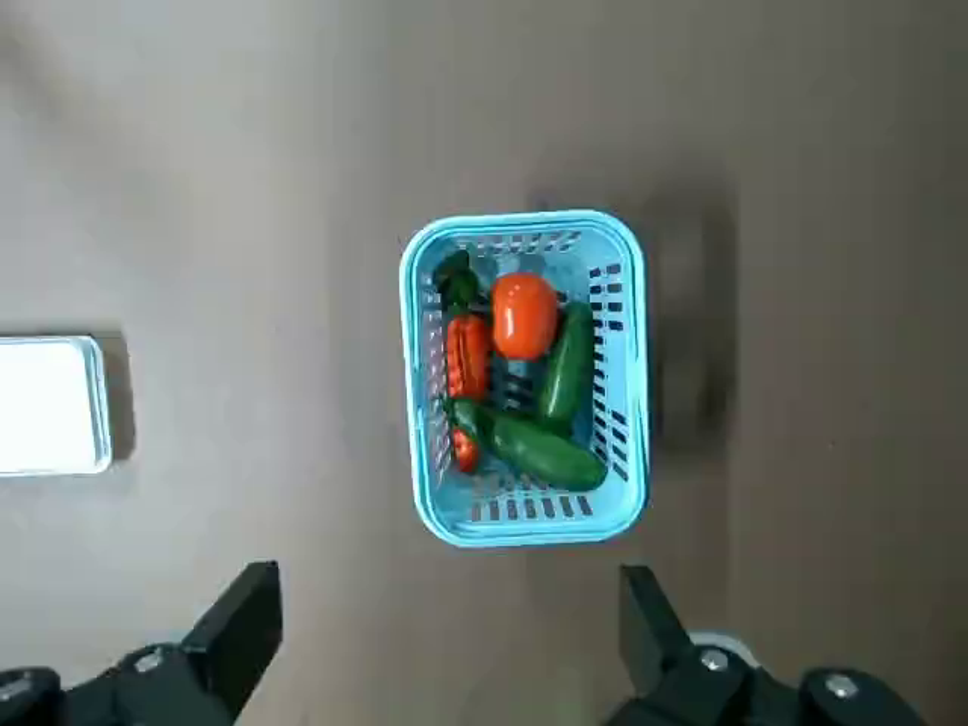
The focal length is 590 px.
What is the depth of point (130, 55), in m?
0.60
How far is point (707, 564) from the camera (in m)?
0.66
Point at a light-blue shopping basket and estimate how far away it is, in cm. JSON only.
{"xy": [427, 507], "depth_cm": 48.4}
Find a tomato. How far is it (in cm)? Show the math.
Pixel: (525, 313)
Endpoints: (524, 273), (524, 360)
Apparent size = 360 − 273 = 87 px
True size ≈ 8.4 cm
Depth = focal length × true size / apparent size = 590 × 8.4 / 87 = 57.0 cm
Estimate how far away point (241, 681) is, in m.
0.12
